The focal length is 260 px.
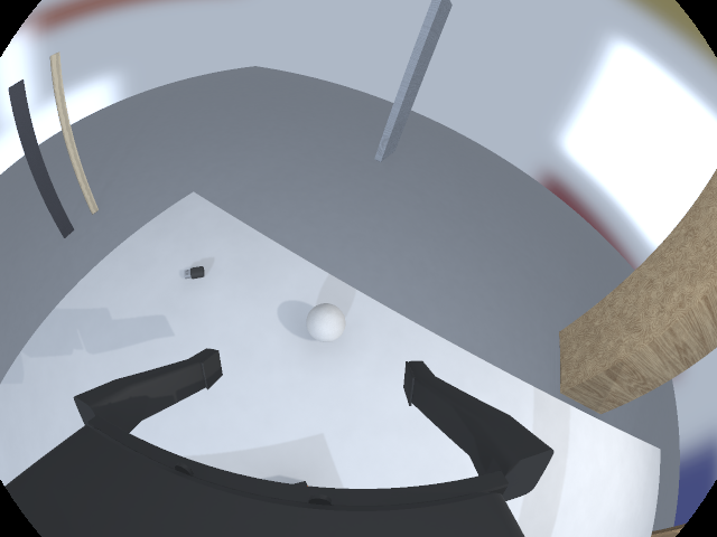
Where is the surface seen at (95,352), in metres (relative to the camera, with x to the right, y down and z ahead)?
(-0.308, 0.099, 0.179)

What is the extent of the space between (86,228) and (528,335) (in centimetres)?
257.0

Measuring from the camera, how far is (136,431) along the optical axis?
0.503ft

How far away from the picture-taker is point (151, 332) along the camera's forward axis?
0.734 feet

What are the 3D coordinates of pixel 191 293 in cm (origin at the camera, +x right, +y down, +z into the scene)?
(-20.5, 3.1, 27.0)

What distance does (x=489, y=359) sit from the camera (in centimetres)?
104.7

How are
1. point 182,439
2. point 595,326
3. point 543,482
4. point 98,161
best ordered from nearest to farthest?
point 182,439 < point 543,482 < point 595,326 < point 98,161

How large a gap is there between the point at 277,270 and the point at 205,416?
201 millimetres

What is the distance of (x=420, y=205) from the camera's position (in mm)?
1693

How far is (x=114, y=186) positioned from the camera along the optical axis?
109.7 centimetres

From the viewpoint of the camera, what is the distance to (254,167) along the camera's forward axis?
1.511m

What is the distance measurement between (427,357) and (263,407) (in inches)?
7.87

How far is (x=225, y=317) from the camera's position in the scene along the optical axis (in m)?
0.267

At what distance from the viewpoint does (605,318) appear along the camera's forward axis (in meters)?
0.922

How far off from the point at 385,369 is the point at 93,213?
1.770 meters

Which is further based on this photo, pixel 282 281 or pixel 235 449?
pixel 282 281

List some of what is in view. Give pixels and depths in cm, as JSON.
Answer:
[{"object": "plug", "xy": [194, 273], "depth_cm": 27.7}, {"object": "ball", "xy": [325, 322], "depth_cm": 25.4}]

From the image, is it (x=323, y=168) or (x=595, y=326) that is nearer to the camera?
(x=595, y=326)
